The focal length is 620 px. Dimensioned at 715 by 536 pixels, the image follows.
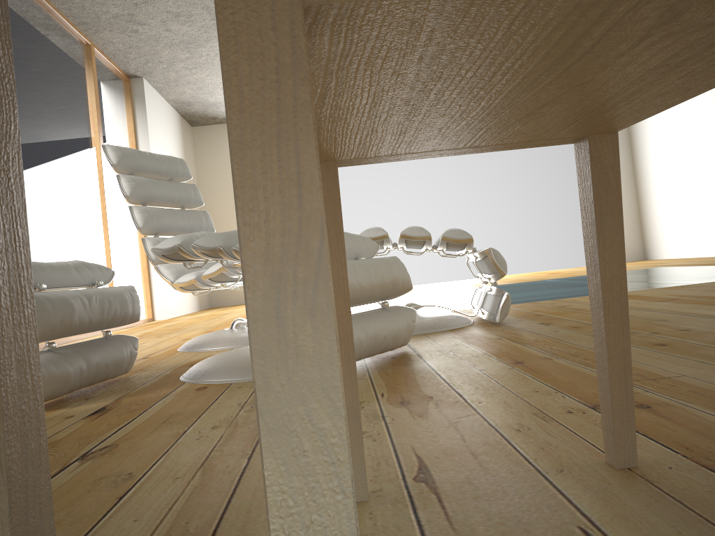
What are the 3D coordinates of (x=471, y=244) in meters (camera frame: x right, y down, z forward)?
(0.44, -0.02, 2.38)

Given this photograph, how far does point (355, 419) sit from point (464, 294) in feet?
13.9

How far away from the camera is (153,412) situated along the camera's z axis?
1.38 metres

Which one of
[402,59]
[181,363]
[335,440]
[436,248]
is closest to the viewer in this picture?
[335,440]

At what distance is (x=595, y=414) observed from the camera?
0.97m

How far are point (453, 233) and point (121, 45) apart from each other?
4.24 metres

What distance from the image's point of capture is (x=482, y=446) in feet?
2.86

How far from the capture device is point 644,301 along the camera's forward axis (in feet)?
8.81

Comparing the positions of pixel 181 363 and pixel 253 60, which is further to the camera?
pixel 181 363

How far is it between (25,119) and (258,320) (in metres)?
4.32

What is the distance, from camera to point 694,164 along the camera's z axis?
712 centimetres

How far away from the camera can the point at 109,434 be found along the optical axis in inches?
47.7

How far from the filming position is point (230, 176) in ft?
27.3

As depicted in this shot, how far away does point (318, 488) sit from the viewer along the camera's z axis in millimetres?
274

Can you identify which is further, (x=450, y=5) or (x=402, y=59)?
(x=402, y=59)

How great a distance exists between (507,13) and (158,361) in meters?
2.34

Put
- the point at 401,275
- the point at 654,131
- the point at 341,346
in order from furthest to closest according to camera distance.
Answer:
the point at 654,131, the point at 401,275, the point at 341,346

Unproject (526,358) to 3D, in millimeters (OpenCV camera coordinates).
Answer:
(427, 276, 1566)

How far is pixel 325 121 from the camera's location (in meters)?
0.50

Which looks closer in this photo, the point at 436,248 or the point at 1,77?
the point at 1,77

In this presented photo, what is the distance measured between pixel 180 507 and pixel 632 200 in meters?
8.77

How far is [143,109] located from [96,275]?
15.4ft

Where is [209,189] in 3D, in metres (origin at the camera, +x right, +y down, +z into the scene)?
(-1.98, -0.81, 8.31)
